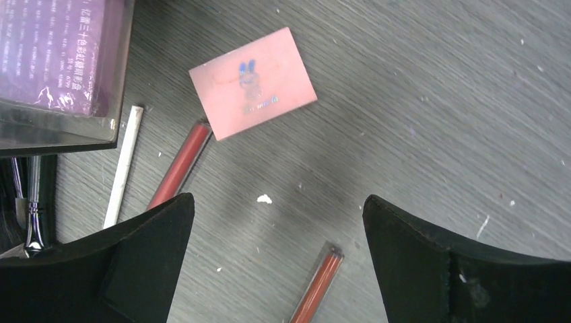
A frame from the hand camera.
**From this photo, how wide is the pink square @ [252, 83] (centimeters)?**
Approx. 5.0 cm

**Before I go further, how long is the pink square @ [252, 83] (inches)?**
Approx. 2.8 in

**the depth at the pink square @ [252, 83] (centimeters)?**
Approx. 19.2 cm

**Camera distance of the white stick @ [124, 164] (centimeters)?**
Approx. 21.0 cm

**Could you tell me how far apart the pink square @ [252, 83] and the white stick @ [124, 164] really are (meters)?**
Approx. 0.111 m

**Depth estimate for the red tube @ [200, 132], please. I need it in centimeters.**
Approx. 20.0 cm

